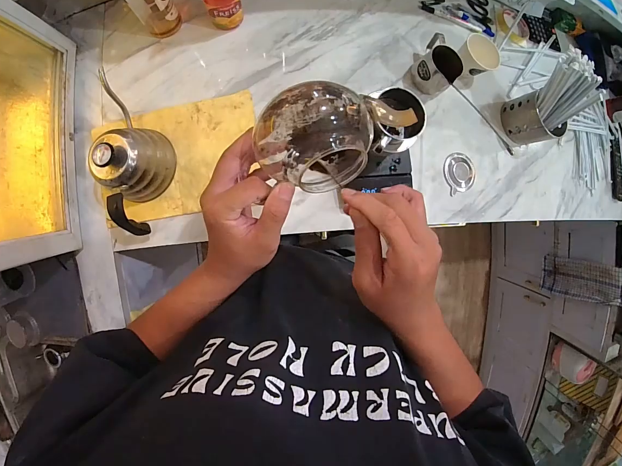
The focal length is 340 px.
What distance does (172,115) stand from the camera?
536 mm

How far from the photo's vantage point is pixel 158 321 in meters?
0.333

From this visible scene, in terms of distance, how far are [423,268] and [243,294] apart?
192mm

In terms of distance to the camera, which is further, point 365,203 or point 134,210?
point 134,210

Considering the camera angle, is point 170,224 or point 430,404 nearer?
point 430,404

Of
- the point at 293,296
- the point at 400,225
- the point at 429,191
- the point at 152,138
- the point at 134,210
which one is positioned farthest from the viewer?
the point at 429,191

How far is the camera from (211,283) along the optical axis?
1.093ft

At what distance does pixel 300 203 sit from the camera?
0.580 metres

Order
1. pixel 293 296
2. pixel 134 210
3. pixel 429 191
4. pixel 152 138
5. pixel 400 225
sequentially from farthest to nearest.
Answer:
pixel 429 191
pixel 134 210
pixel 152 138
pixel 293 296
pixel 400 225

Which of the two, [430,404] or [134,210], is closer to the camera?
[430,404]

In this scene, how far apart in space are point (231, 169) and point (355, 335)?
19.0 cm

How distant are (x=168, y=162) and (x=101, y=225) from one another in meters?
0.185

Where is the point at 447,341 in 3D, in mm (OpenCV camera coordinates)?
(147, 107, 316)

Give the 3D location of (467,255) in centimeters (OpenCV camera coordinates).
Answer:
(77.8, 9.0, 151.7)

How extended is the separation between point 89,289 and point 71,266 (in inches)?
2.38

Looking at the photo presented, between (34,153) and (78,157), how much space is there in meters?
0.138

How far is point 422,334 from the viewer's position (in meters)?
0.294

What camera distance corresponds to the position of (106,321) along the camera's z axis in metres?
0.552

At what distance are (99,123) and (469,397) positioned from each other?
2.426 feet

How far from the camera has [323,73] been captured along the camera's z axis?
56.4 centimetres

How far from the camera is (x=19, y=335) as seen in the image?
43.6cm

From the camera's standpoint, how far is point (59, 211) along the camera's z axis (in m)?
0.461

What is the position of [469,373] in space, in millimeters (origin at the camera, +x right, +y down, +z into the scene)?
(193, 153, 333)
